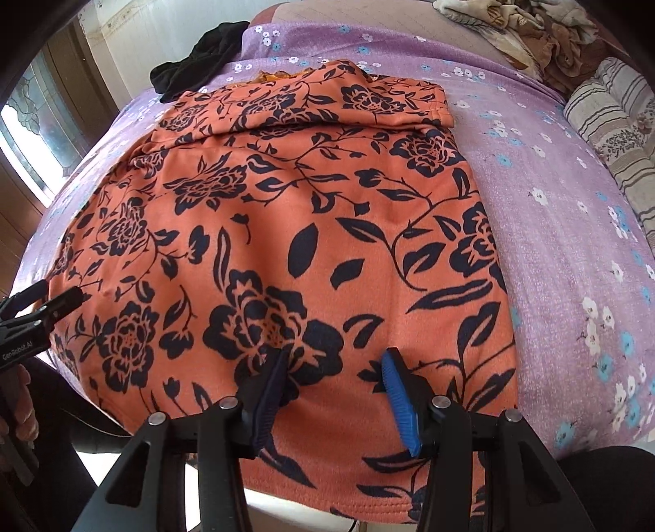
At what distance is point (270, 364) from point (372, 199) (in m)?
0.136

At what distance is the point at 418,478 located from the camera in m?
0.094

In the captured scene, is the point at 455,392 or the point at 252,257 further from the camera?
the point at 252,257

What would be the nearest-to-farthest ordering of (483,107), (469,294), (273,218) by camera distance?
1. (469,294)
2. (273,218)
3. (483,107)

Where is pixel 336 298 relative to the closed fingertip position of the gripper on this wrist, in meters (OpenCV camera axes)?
(0.002, -0.031, 0.012)

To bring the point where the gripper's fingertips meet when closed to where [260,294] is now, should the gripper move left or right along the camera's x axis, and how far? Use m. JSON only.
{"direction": "left", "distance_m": 0.042}

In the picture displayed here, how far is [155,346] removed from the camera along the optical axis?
0.130 m

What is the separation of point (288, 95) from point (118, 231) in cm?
24.5

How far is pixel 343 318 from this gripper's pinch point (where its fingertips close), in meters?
0.022

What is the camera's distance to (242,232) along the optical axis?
0.158m

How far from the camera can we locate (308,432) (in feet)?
0.361

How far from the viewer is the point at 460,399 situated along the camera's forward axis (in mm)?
109

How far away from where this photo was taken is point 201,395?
11.6cm

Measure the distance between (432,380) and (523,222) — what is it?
0.163 metres

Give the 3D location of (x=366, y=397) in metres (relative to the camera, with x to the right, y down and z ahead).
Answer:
(0.018, 0.055, 0.118)

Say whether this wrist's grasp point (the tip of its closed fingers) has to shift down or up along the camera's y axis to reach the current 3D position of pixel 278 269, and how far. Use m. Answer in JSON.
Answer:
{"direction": "up", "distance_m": 0.048}

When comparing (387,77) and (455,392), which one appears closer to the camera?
(455,392)

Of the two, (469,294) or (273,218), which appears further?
(273,218)

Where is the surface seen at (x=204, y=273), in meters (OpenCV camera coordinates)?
(-0.084, -0.010, 0.151)

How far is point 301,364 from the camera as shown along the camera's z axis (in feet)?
0.414

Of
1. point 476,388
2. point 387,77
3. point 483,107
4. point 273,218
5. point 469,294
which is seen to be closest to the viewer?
point 476,388

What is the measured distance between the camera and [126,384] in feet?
0.402

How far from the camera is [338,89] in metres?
0.228

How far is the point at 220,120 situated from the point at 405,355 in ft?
1.087

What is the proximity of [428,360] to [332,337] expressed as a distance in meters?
0.053

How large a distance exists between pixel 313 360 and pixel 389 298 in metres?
0.055

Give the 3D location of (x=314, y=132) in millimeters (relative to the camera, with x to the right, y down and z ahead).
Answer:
(-18, -163, 226)
